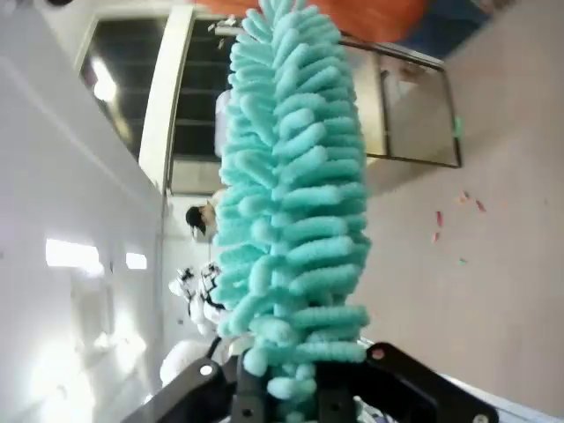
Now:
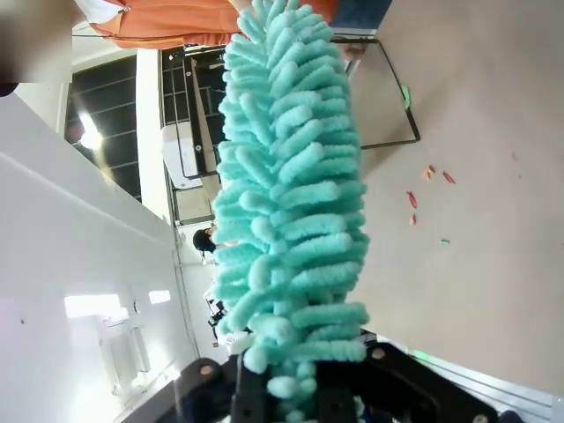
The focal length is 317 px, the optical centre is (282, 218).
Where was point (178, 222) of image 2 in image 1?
[169, 192]
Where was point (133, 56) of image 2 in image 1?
[164, 18]
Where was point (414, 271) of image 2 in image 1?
[425, 284]
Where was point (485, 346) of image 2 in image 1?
[482, 361]
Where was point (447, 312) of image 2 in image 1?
[450, 325]
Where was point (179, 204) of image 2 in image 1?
[174, 174]
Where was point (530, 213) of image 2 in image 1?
[549, 251]
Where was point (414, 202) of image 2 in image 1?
[441, 221]
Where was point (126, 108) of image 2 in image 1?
[144, 69]
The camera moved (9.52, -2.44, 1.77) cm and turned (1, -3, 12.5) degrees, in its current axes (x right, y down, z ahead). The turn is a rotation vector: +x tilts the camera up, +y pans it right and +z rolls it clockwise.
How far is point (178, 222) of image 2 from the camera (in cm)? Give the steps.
In image 1: (169, 192)
Lens distortion: small
Corrected for the turn = (169, 192) rotated by (-1, 3, -12.5) degrees = (185, 221)
Shift in x = 185 − 178 = 7 px, too small to triangulate
Estimated depth ≈ 535.2 cm
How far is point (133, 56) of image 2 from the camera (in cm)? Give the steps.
In image 1: (164, 18)
Lens distortion: too large to triangulate
Estimated depth ≈ 477.2 cm
